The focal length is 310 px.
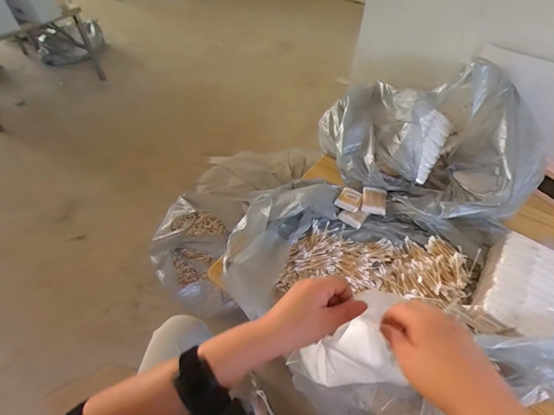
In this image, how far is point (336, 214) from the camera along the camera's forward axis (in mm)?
739

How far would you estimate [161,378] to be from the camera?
0.318 m

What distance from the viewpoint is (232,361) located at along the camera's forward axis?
1.057 feet

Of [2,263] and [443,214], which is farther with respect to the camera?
[2,263]

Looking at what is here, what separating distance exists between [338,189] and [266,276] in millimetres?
306

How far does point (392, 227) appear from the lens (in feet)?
2.418

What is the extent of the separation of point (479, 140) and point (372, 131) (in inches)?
10.10

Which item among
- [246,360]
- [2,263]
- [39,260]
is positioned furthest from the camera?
[39,260]

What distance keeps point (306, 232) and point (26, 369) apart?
113.8 cm

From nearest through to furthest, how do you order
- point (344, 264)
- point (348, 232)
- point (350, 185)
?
1. point (344, 264)
2. point (348, 232)
3. point (350, 185)

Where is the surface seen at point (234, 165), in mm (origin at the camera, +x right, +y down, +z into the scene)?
(-201, -197, 1456)

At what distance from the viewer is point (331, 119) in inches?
33.72

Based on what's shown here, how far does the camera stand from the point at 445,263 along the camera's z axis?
25.68 inches

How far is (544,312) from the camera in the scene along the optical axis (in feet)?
1.768

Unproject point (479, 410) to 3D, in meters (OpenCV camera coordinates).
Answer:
(0.159, 0.160, 0.243)

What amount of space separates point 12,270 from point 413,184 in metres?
1.530

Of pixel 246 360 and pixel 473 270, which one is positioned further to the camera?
pixel 473 270

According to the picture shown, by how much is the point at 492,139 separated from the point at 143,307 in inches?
50.33

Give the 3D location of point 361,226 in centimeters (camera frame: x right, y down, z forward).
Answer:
(19.7, 4.4, 72.3)

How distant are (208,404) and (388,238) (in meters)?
0.530

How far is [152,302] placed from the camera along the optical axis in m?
1.238

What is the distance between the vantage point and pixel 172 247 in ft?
3.373

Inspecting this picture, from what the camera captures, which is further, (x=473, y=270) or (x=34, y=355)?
(x=34, y=355)
